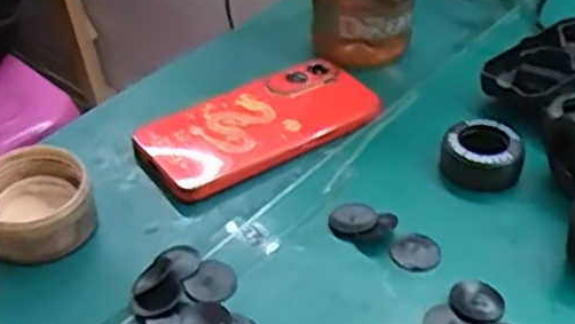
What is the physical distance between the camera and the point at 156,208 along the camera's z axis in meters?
0.502

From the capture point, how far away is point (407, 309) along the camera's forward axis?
0.439 m

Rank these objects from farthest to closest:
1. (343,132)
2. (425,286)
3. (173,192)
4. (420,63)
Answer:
(420,63) → (343,132) → (173,192) → (425,286)

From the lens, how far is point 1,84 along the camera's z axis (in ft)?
3.197

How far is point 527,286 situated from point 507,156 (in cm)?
9.0

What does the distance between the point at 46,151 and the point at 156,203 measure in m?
0.073

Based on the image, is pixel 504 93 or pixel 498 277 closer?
pixel 498 277

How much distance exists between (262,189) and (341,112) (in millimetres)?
89

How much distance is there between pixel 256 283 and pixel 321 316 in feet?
0.133

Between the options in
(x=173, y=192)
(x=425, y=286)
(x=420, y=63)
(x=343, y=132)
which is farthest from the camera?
(x=420, y=63)

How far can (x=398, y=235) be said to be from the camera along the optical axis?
0.476 metres

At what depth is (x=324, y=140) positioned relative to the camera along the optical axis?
545 mm

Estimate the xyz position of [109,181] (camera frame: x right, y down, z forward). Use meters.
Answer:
(-0.112, 0.012, 0.517)

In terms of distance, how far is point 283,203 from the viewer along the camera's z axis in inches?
19.77

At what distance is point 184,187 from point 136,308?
8.6 centimetres

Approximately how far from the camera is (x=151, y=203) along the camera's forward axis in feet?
1.660

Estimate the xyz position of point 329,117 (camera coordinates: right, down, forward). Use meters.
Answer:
(0.028, -0.030, 0.558)

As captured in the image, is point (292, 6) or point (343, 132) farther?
point (292, 6)

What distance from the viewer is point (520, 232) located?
1.584ft

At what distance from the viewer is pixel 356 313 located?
0.440m

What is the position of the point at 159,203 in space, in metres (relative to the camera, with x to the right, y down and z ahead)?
(-0.079, 0.025, 0.505)

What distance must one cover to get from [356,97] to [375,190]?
9.3 cm

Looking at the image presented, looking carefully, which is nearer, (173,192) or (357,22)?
(173,192)
